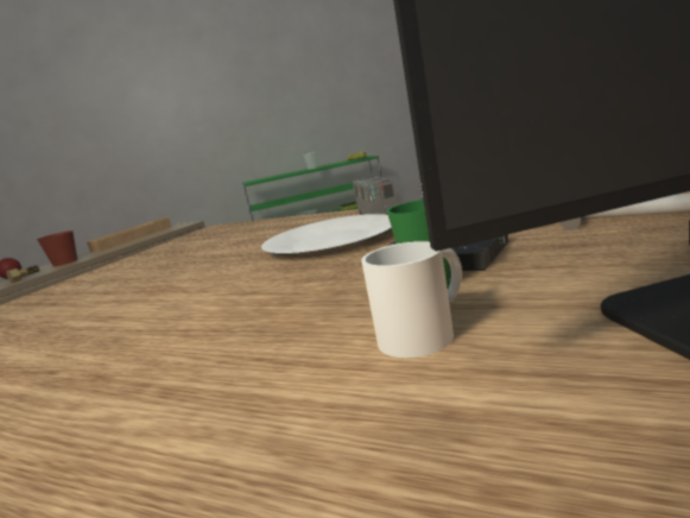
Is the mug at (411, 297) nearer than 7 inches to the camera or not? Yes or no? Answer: No
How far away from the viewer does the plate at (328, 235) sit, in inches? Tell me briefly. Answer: Depth: 36.0 inches.
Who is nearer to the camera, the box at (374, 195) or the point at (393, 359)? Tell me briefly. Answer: I'd say the point at (393, 359).
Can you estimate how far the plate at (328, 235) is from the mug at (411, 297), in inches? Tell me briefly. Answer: ~21.4 inches
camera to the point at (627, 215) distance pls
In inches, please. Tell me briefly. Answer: It's about 25.9 inches away.
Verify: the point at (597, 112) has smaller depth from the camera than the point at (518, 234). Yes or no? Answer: Yes
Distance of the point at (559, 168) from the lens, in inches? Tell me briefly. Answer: Estimated at 11.1 inches.
